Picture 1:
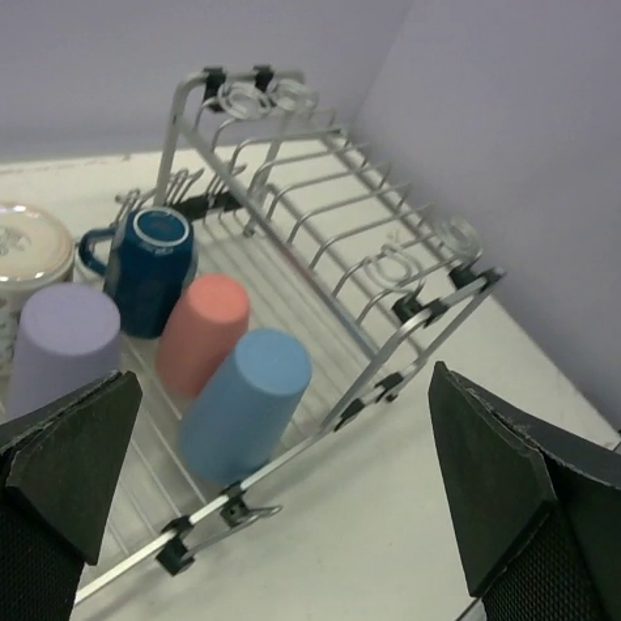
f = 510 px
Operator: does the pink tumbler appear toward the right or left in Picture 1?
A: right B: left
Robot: B
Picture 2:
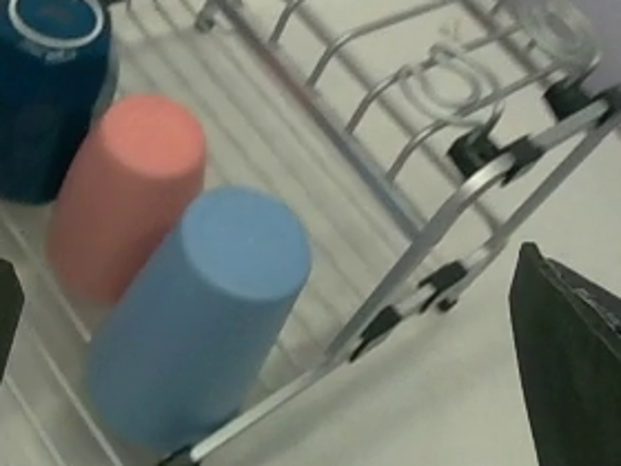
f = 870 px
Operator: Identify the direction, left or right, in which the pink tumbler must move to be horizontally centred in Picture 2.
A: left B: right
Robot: B
